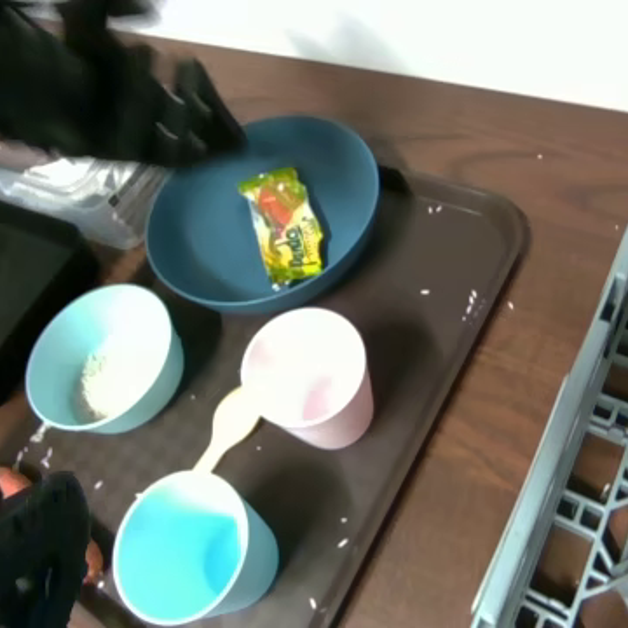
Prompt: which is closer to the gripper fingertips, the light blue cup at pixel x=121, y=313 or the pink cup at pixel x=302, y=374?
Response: pink cup

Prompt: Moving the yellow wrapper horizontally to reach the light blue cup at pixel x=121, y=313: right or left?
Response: left

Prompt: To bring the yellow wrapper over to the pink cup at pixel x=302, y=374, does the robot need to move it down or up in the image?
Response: down

